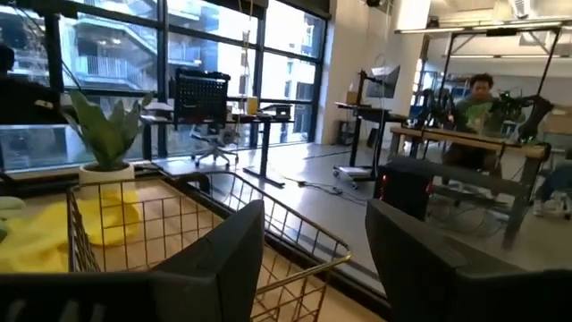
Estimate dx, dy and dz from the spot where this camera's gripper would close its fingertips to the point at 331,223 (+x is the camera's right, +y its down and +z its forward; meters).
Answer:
(0.329, 0.518, 2.430)

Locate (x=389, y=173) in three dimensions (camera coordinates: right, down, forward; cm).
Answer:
(92.5, 11.8, 277.5)

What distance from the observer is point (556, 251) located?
2517 mm

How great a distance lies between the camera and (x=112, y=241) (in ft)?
1.475

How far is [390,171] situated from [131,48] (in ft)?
10.554

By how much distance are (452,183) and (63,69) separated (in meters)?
3.474

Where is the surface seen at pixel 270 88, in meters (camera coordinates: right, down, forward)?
(-0.363, -1.204, 4.827)

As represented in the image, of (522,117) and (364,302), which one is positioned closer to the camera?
(364,302)

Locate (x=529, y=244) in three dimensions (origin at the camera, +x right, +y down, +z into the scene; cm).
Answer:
(213.4, 74.7, 258.8)

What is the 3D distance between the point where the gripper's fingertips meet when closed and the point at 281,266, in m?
0.374

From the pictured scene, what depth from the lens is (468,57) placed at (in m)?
4.341

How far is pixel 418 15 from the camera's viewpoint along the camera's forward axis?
490.5 centimetres

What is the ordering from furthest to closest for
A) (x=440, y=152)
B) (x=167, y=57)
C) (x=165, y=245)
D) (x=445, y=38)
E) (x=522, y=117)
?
1. (x=445, y=38)
2. (x=167, y=57)
3. (x=440, y=152)
4. (x=522, y=117)
5. (x=165, y=245)

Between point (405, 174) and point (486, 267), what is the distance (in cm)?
282.2

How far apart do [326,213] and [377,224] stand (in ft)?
8.880

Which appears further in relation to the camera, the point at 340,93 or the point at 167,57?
the point at 340,93

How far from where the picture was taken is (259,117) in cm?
304.0

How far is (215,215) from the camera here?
0.595 metres

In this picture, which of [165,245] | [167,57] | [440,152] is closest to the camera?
[165,245]

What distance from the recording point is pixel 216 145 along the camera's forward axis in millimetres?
4014

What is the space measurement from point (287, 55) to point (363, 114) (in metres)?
2.109

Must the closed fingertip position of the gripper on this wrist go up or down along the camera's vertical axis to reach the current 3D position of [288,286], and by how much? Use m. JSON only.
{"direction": "down", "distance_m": 0.156}

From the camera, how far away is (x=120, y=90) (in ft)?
11.147

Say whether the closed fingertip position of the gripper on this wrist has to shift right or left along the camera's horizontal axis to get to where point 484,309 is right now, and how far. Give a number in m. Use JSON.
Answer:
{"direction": "right", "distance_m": 0.023}

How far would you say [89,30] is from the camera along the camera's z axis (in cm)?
310.5

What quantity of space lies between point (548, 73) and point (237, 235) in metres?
5.116

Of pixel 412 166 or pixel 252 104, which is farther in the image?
pixel 252 104
